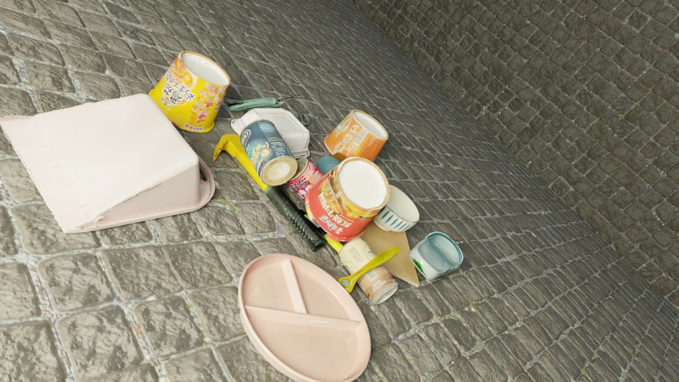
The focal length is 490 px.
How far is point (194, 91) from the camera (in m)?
0.91
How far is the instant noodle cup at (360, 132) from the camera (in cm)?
129.7
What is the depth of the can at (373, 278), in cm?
89.2
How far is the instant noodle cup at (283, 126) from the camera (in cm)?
109.8
